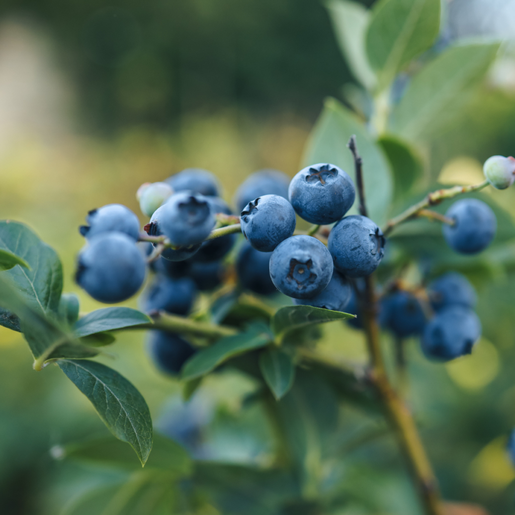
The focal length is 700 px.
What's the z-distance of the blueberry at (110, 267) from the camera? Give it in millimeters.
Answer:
Approximately 148 millimeters.
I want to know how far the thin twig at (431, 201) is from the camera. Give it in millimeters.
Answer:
It's about 179 millimeters away.
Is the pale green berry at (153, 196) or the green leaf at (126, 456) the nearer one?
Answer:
Pretty sure it's the pale green berry.
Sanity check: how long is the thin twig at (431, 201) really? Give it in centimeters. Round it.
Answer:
I'd put the thin twig at (431, 201) at 3 centimeters.
